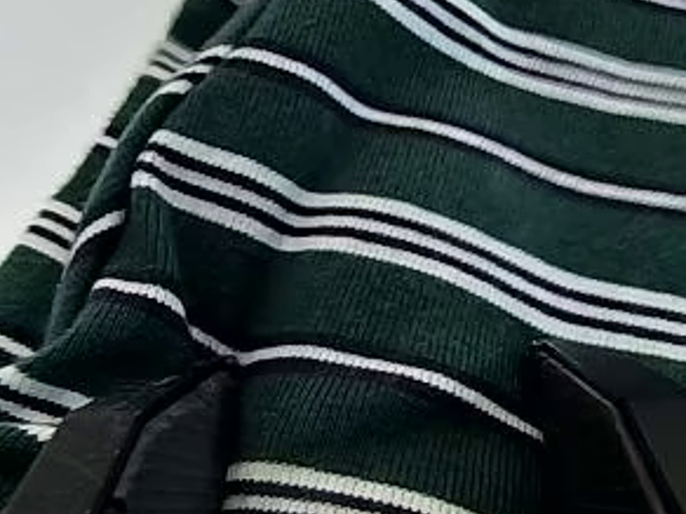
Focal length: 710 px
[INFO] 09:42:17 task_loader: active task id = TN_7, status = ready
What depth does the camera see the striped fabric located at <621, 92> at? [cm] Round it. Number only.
12
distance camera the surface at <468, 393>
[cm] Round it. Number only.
9
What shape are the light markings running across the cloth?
Long, wavy bands
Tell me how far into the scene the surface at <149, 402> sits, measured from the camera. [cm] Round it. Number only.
8
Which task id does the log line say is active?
The active task id is TN_7.
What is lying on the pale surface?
A piece of knitted cloth
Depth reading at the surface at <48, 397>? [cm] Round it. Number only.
9
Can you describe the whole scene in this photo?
A dark green ribbed knit with white and black stripes fills most of the view, lying in soft folds. Two black gripper fingers reach in from the bottom corners. A plain pale surface shows at the upper left.
